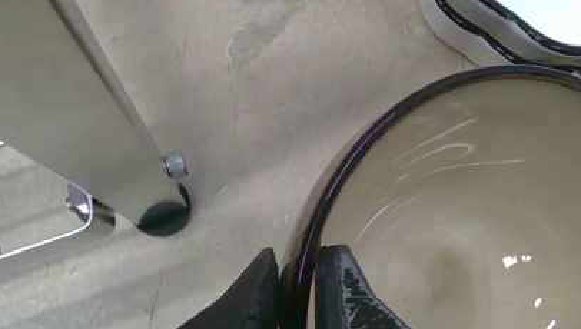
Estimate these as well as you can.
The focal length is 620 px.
**Question:** How far is the tan bowl at (525, 236) from where the picture was taken? (in metres) Round it.
**Answer:** Approximately 0.19m.

**Question:** Tell me if the spot at pixel (192, 42) is farther away than the spot at pixel (53, 113). Yes or no?
**Answer:** Yes.

**Question:** Tell me the distance from the camera to the spot at pixel (362, 223). (in metres) Round it.
**Answer:** Approximately 0.18m.

**Question:** Now find how far the tan bowl at (525, 236) is from the spot at pixel (192, 42). (in metres) Round it.
**Answer:** Approximately 0.15m.

**Question:** Any idea how far the spot at pixel (60, 202) is from the spot at pixel (119, 105)? (in metres) Round it.
**Answer:** Approximately 0.15m.

**Question:** How much farther into the scene does the spot at pixel (465, 198) lie than the spot at pixel (119, 105)? (in metres) Round it.
**Answer:** Approximately 0.09m.

**Question:** Depth reading at the spot at pixel (60, 202)? (in metres) Round it.
**Answer:** Approximately 0.24m.

**Question:** depth of the spot at pixel (558, 25)
(in metres) Round it.
**Answer:** Approximately 0.24m.

